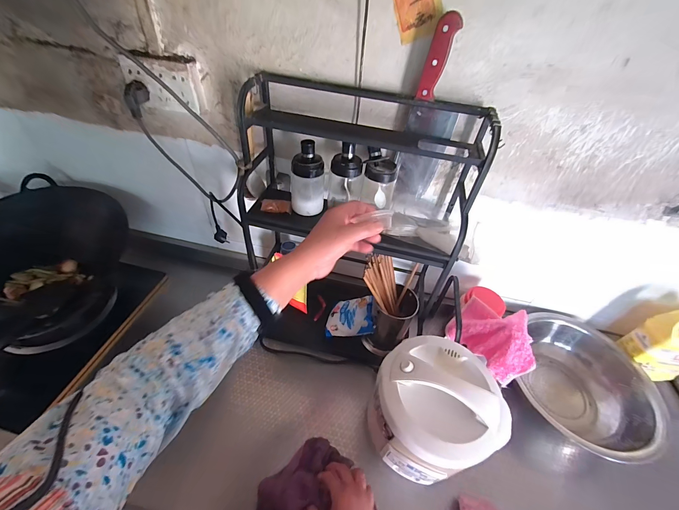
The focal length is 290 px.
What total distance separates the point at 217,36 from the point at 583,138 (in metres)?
0.65

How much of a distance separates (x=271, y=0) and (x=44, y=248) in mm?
795

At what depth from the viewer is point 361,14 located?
43.6 centimetres

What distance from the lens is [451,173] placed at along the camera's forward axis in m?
0.57

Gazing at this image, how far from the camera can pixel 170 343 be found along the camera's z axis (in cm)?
29.1

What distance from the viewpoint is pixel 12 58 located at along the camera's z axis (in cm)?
60.6

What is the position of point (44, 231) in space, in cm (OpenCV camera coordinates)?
(-74.9, -6.1, 73.0)

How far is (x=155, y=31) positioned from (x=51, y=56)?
28.6cm

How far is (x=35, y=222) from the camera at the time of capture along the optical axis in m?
0.72

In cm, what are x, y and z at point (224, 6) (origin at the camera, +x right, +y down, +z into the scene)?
(-18.7, -40.6, 47.0)

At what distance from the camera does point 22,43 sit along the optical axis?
1.940 feet

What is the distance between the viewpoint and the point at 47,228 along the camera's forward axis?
0.73 meters

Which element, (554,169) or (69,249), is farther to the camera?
(69,249)

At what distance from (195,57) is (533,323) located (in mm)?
975

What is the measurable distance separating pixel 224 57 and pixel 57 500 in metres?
0.61

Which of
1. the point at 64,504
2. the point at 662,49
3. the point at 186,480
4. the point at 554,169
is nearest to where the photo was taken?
the point at 64,504

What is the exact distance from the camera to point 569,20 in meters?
0.39

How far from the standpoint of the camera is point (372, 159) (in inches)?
21.23

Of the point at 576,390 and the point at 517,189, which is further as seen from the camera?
the point at 576,390

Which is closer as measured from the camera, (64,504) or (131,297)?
(64,504)

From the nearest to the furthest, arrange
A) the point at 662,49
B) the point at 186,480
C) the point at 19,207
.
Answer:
the point at 662,49, the point at 19,207, the point at 186,480

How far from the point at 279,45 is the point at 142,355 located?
0.51 metres

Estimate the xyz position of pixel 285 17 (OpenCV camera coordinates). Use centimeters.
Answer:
(-8.8, -38.3, 46.4)
